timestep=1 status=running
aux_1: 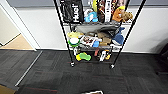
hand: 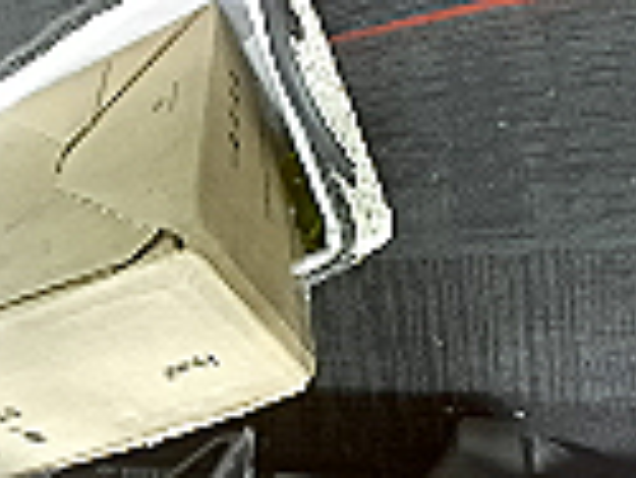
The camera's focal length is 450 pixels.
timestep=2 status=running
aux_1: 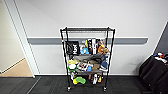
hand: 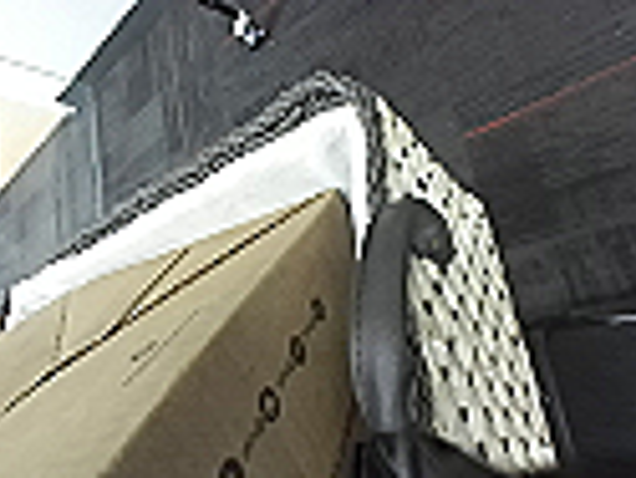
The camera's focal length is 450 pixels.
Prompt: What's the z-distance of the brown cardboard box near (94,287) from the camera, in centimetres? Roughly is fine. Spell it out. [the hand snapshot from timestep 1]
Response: Twenty centimetres.

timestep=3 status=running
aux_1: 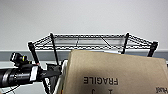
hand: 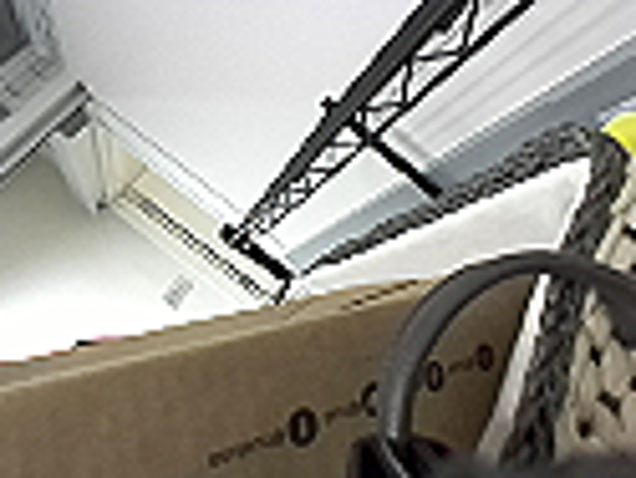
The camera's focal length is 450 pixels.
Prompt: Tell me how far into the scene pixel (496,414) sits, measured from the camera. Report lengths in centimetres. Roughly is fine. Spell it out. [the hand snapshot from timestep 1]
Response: Forty-seven centimetres.

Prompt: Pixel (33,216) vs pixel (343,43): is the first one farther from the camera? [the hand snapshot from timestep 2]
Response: Yes.

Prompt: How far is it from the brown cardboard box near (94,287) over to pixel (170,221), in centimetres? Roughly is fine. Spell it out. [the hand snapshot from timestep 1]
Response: Four centimetres.

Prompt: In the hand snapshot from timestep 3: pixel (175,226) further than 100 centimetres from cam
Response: Yes.

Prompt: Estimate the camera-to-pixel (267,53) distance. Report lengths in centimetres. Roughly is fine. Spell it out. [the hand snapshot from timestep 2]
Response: One hundred twenty-six centimetres.

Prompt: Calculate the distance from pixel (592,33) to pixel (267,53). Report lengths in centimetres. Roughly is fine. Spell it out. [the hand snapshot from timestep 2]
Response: Eighty-two centimetres.

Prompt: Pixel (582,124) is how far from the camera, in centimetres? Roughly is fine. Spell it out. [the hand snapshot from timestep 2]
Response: Seventy-four centimetres.

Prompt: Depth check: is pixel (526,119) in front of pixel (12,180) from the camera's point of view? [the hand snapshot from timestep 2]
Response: Yes.

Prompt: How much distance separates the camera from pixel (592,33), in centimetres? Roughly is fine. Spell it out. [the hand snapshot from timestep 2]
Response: Seventy-four centimetres.

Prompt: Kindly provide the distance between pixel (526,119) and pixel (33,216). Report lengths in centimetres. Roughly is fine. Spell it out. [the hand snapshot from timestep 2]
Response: Two hundred fifty-three centimetres.

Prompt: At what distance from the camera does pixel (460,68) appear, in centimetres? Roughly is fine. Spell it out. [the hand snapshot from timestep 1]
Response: Forty-five centimetres.

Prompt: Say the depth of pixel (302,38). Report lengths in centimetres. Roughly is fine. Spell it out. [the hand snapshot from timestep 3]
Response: Eighty-one centimetres.

